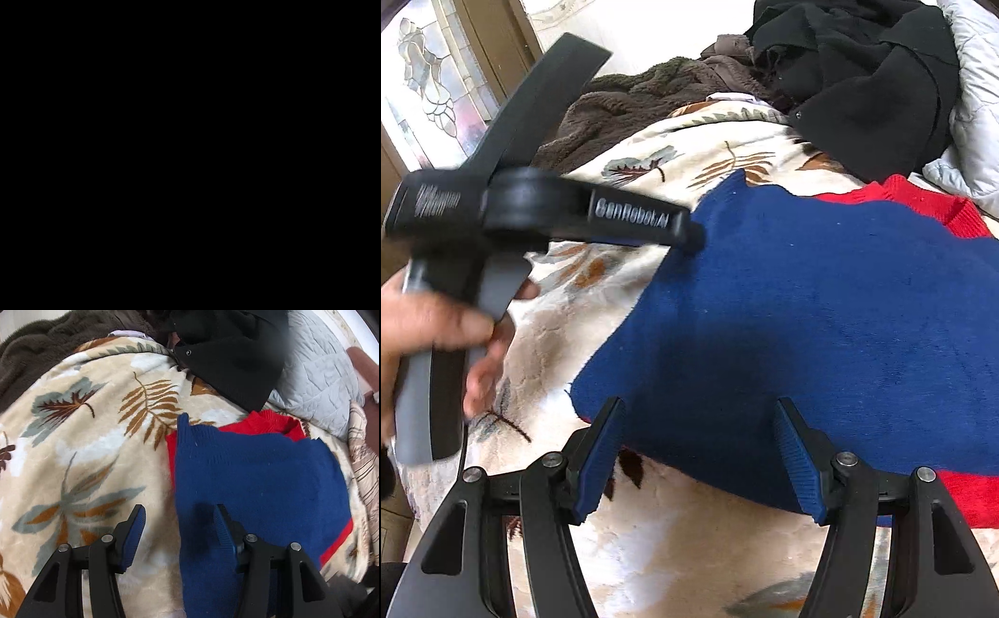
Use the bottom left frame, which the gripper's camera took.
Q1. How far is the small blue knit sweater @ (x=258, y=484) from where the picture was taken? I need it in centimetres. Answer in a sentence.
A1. In this image, the depth of the small blue knit sweater @ (x=258, y=484) is roughly 15.4 centimetres.

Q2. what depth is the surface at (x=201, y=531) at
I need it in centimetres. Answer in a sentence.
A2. From where the picture was taken, the surface at (x=201, y=531) is about 11.9 centimetres away.

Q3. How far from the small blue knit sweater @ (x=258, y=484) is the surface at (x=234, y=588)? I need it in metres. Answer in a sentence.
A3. As the crow flies, the surface at (x=234, y=588) to the small blue knit sweater @ (x=258, y=484) is 0.105 metres.

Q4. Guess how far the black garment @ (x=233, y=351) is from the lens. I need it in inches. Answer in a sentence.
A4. From the viewpoint of this photo, the black garment @ (x=233, y=351) is 8.6 inches away.

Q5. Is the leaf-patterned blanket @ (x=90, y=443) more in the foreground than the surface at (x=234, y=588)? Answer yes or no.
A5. No.

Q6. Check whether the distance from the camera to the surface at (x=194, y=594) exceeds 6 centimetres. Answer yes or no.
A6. Yes.

